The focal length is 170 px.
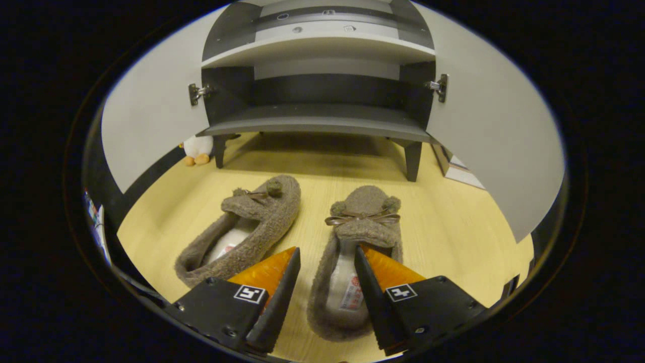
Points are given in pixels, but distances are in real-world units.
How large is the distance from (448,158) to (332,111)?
1.048ft

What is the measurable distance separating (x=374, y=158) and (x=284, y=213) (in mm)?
285

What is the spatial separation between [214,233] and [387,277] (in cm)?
18.2

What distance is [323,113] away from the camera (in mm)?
299

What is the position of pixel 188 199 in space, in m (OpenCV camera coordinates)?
(-0.305, 0.035, 0.269)

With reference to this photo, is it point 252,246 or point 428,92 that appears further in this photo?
point 428,92

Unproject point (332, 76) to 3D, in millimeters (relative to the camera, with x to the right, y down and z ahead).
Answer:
(29, -378, 386)

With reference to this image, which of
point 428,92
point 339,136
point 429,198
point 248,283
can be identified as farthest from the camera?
point 339,136

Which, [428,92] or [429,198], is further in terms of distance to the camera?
[429,198]

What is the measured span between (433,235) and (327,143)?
368 mm

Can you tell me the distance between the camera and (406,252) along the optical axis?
19.0 centimetres

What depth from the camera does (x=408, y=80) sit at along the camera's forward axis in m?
0.29

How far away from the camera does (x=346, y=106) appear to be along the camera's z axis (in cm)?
37.0

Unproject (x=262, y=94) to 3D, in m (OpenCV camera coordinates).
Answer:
(-0.210, -0.360, 0.447)

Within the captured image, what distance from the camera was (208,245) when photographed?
14.0cm

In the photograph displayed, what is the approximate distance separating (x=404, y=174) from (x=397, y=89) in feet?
1.03

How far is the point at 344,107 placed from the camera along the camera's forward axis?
355 mm

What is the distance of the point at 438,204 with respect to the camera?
257mm

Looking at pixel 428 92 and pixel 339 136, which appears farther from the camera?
pixel 339 136

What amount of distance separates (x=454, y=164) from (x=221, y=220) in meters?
0.48

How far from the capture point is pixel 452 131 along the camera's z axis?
0.503 ft

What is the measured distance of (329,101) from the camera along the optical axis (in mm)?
449

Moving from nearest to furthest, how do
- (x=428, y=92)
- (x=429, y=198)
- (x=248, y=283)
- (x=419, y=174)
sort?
(x=248, y=283) < (x=428, y=92) < (x=429, y=198) < (x=419, y=174)
